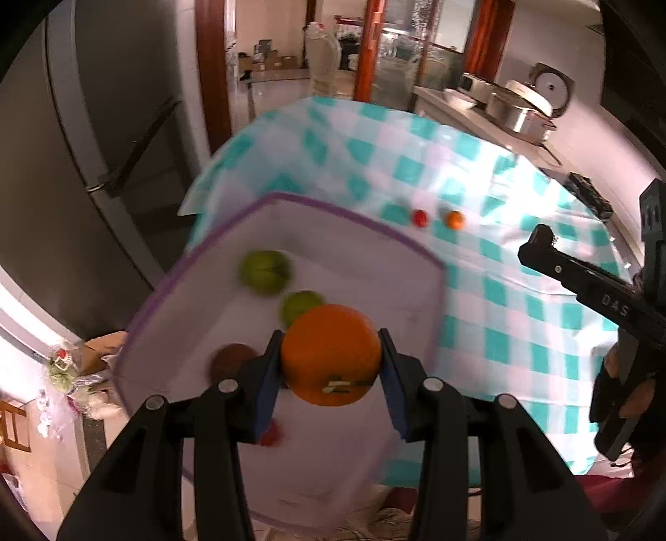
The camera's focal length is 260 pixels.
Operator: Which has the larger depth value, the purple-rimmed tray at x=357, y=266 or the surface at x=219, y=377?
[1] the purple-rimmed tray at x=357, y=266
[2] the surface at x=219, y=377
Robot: 1
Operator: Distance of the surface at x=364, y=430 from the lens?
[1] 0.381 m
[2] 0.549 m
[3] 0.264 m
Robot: 3
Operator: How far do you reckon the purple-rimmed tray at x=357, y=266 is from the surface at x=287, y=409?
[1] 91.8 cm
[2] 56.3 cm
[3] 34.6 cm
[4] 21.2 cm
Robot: 4
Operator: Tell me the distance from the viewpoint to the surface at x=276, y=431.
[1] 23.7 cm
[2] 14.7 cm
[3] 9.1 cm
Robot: 1
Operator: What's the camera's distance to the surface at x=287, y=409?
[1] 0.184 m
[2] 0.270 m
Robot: 2
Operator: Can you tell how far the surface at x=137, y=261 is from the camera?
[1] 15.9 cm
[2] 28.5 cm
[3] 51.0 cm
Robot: 3
